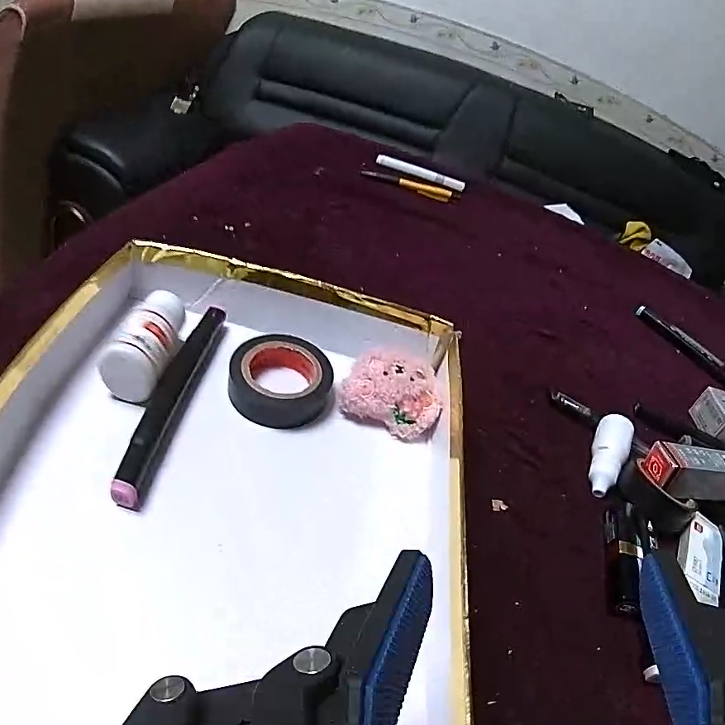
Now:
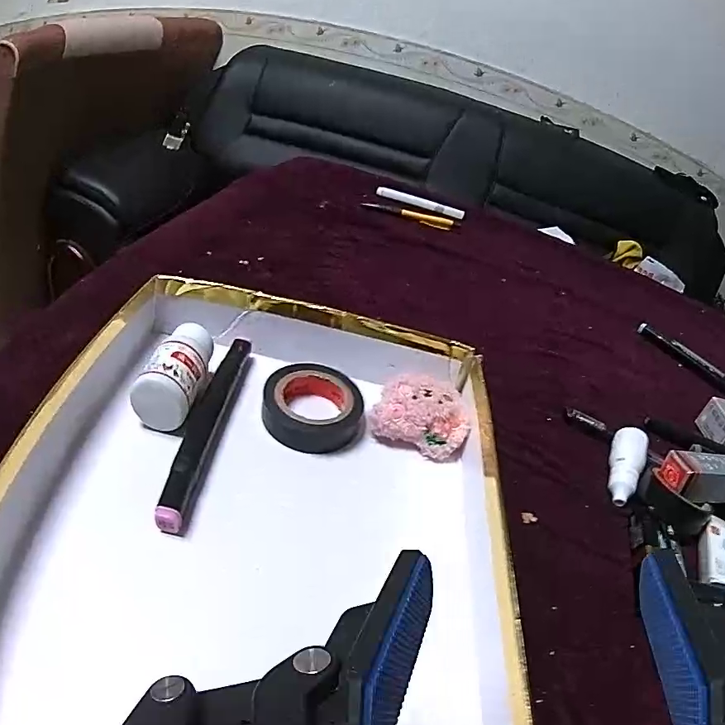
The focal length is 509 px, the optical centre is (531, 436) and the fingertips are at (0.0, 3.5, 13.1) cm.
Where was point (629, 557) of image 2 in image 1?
[603, 552]
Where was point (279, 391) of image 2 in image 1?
[246, 363]
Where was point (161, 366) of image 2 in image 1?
[129, 335]
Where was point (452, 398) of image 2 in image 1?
[425, 375]
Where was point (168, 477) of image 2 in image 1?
[126, 450]
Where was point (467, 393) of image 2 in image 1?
[443, 371]
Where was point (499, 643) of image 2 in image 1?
[448, 640]
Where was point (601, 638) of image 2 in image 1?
[569, 637]
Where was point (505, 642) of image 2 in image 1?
[453, 639]
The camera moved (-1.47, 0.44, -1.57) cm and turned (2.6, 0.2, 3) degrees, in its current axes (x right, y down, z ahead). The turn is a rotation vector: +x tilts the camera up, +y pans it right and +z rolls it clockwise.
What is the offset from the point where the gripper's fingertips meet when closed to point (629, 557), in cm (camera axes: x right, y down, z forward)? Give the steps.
In image 1: (603, 552)
Lens distortion: too large to triangulate
Depth by eye ≈ 30.3 cm
Right of the camera ≈ 6.0 cm
Down from the camera ≈ 7.5 cm
From the fingertips = (right, down, depth) - fingertips = (6.0, 7.5, 30.3) - (0.0, 3.5, 13.1) = (6.0, 4.0, 17.2) cm
Between the fingers? no
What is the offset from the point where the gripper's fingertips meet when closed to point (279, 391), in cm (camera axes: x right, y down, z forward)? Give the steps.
In image 1: (246, 363)
Lens distortion: too large to triangulate
Depth by eye ≈ 25.3 cm
Right of the camera ≈ -13.8 cm
Down from the camera ≈ -2.4 cm
From the fingertips = (right, down, depth) - fingertips = (-13.8, -2.4, 25.3) - (0.0, 3.5, 13.1) = (-13.8, -5.9, 12.2) cm
Between the fingers? no
